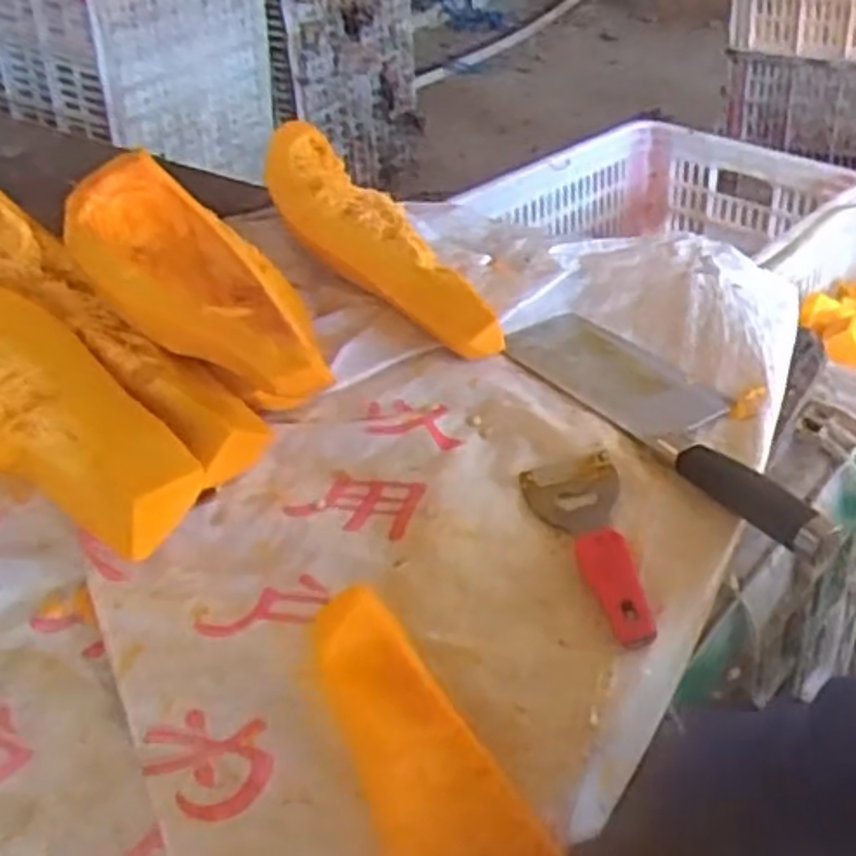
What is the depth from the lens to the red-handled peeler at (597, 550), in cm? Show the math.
Edge pixels: (579, 458), (629, 649)
Physical size parallel to the image plane ≈ 11.4 cm
Size in pixels = sqrt((629 - 579)^2 + (649 - 458)^2) = 197 px
Focal length ≈ 990 px
Depth = focal length * physical size / size in pixels = 990 * 11.4 / 197 = 57.3 cm
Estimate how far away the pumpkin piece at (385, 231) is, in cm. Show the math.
Edge pixels: (268, 143), (498, 353)
Physical size parallel to the image plane ≈ 25.0 cm
Size in pixels = sqrt((498 - 268)^2 + (353 - 143)^2) = 311 px
Depth = focal length * physical size / size in pixels = 990 * 25.0 / 311 = 79.6 cm
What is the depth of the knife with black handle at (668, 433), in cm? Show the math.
Edge pixels: (526, 327), (830, 536)
Physical size parallel to the image plane ≈ 25.4 cm
Size in pixels = sqrt((830 - 526)^2 + (536 - 327)^2) = 369 px
Depth = focal length * physical size / size in pixels = 990 * 25.4 / 369 = 68.1 cm
